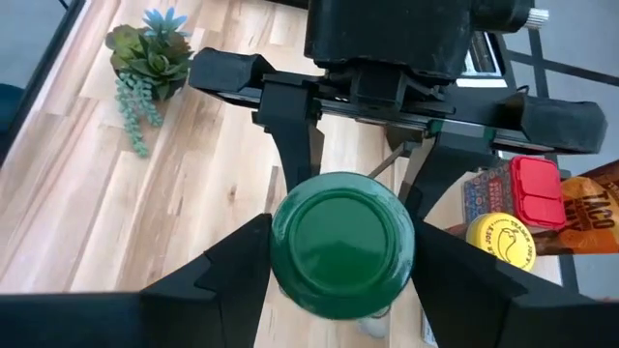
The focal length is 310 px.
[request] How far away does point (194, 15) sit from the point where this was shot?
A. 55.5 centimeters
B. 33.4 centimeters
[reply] A
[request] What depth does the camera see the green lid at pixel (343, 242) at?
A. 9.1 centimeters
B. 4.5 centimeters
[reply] A
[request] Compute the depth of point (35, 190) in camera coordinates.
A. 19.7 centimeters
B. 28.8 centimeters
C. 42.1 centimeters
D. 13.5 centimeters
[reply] C
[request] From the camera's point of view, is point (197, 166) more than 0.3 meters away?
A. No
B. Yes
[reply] B
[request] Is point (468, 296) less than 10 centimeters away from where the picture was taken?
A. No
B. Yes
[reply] B
